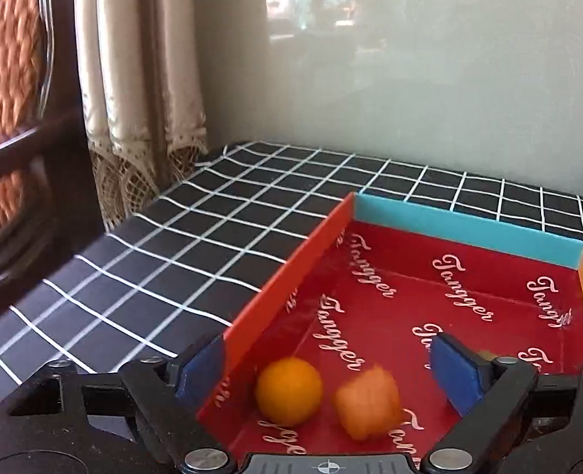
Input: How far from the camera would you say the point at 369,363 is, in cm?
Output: around 22.1 centimetres
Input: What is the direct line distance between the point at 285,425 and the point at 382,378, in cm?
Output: around 5.2 centimetres
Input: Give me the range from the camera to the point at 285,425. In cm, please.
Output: around 18.6 centimetres
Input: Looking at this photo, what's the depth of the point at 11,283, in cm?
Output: around 53.0 centimetres
